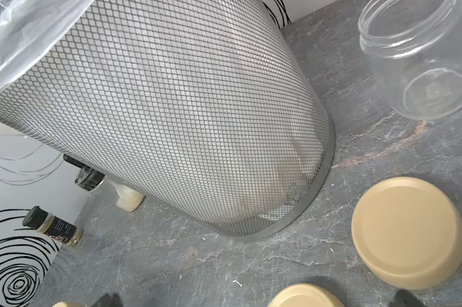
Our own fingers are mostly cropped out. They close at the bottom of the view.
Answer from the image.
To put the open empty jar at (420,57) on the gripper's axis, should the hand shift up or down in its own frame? The gripper should go up.
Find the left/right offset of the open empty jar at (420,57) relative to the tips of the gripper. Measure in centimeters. 12.9 centimeters to the right or so.
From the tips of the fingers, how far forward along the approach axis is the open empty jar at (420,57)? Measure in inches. Approx. 7.0 inches.
